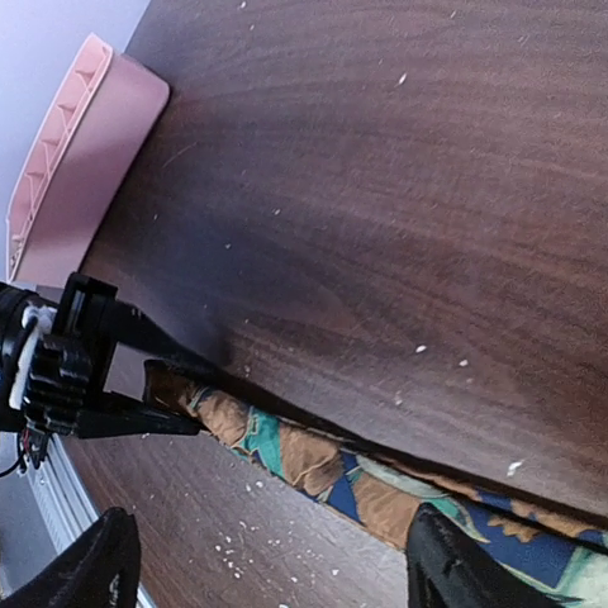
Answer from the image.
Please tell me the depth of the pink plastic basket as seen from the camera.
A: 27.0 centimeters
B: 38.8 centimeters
B
